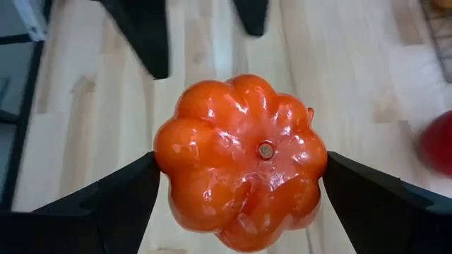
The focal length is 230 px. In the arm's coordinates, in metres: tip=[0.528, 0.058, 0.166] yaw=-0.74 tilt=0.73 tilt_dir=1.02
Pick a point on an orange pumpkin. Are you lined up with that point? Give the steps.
Orange pumpkin: pixel (241, 152)
Spot straight below the gripper: (246, 164)
Error right in the picture ≈ -0.001 m
Error up in the picture ≈ 0.001 m
Picture right, in the arm's axes = (cos(yaw), sin(yaw)) = (cos(-0.74), sin(-0.74)) = (0.738, -0.674)
Picture up, in the arm's axes = (-sin(yaw), cos(yaw)) = (0.674, 0.738)
Move = error right · picture right + error up · picture up = -0.001 · (0.738, -0.674) + 0.001 · (0.674, 0.738) = (0.000, 0.001) m
New position = tip + move = (0.528, 0.058) + (0.000, 0.001) = (0.528, 0.059) m
Distance to move = √(0.000² + 0.001²) = 0.001 m
Lined up (within 0.02 m)? 0.001 < 0.02, so yes
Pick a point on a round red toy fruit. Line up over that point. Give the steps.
Round red toy fruit: pixel (435, 140)
Spot straight below the gripper: (246, 164)
Error right in the picture ≈ 0.173 m
Error up in the picture ≈ 0.042 m
Picture right, in the arm's axes = (cos(yaw), sin(yaw)) = (cos(-0.74), sin(-0.74)) = (0.738, -0.674)
Picture up, in the arm's axes = (-sin(yaw), cos(yaw)) = (0.674, 0.738)
Move = error right · picture right + error up · picture up = 0.173 · (0.738, -0.674) + 0.042 · (0.674, 0.738) = (0.156, -0.086) m
New position = tip + move = (0.528, 0.058) + (0.156, -0.086) = (0.684, -0.028) m
Distance to move = √(0.156² + (-0.086)²) = 0.178 m
Lined up already (within 0.02 m)? 0.178 ≥ 0.02, so no
